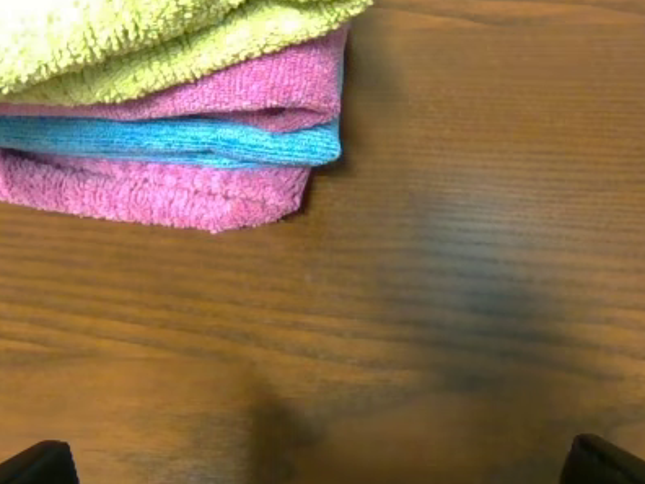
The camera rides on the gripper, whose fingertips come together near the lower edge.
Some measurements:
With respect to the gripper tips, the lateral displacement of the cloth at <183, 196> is 0.050 m to the left.
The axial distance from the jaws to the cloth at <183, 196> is 0.134 m.
